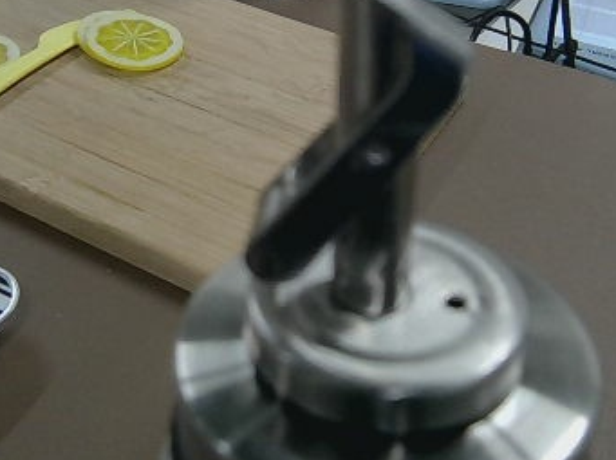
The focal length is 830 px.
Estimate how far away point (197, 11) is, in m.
0.563
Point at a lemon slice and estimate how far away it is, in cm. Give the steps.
Location: (125, 40)
Endpoints: (80, 26), (180, 56)
Size in the image = √((180 - 80)² + (56 - 26)²) = 104 px
True size ≈ 6.6 cm
Depth = focal length × true size / size in the image = 830 × 6.6 / 104 = 52.7 cm
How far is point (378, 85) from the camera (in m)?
0.137
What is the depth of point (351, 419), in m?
0.158
